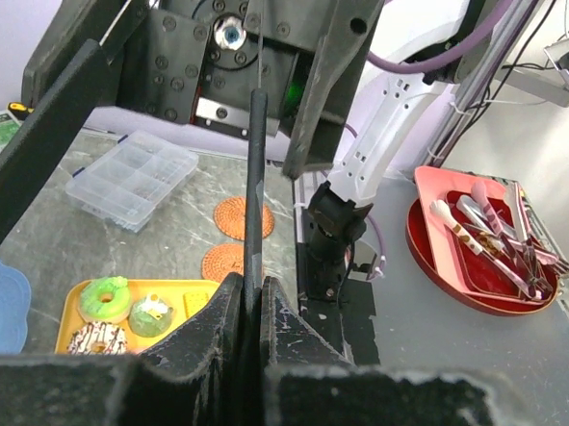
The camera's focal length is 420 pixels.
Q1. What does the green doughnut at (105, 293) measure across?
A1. 0.061 m

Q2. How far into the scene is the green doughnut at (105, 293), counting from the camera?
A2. 0.552 m

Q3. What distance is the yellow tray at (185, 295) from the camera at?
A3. 0.601 m

